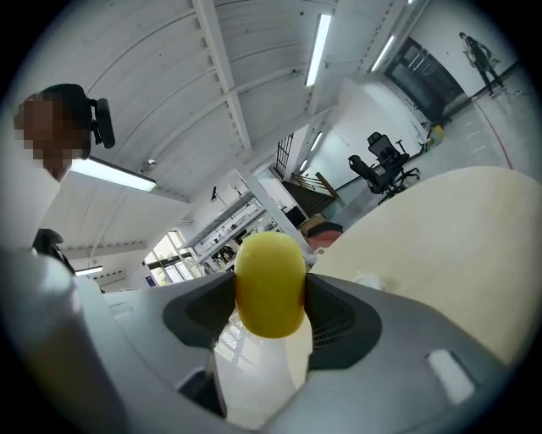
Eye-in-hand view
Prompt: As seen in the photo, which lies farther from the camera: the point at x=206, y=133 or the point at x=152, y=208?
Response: the point at x=152, y=208

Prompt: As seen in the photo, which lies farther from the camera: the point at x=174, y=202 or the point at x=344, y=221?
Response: the point at x=344, y=221

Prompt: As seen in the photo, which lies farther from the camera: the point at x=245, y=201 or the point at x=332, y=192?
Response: the point at x=332, y=192

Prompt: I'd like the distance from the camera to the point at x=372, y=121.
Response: 250 centimetres

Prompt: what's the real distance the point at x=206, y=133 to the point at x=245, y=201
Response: 144 centimetres

